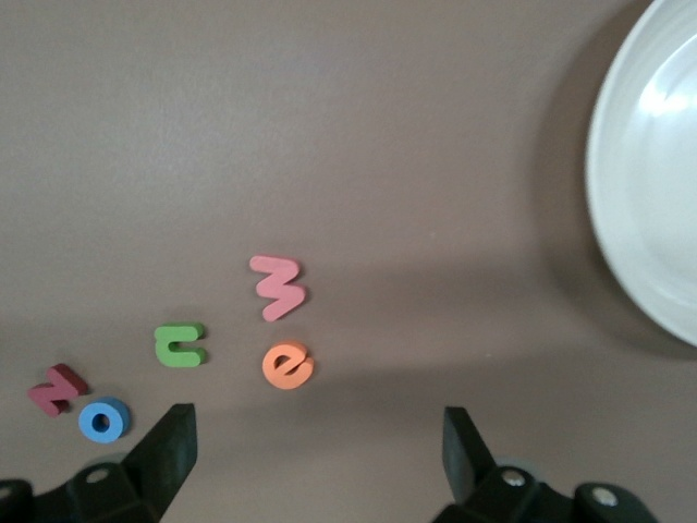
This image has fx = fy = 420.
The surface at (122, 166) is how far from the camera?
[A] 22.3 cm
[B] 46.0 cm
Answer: A
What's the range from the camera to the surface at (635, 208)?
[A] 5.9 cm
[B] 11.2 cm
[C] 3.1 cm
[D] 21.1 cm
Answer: D
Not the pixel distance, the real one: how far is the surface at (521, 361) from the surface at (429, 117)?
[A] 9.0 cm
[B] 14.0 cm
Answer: B
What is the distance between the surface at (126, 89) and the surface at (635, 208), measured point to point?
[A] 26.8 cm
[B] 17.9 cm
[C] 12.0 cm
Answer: A
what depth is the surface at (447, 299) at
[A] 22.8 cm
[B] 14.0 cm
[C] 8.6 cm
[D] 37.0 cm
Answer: A
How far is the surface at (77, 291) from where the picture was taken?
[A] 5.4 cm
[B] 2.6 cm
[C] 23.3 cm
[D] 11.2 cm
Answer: C
